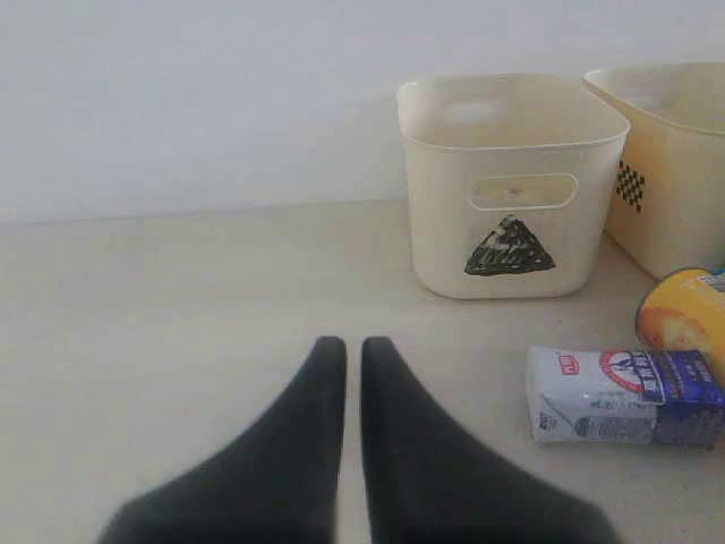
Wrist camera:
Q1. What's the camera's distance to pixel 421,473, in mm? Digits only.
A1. 65

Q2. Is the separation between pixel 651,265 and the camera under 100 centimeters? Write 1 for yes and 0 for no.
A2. 1

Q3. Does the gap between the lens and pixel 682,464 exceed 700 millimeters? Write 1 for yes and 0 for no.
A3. 0

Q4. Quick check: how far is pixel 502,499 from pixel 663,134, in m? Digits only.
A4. 0.460

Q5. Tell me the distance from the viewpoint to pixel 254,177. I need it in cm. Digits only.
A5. 67.9

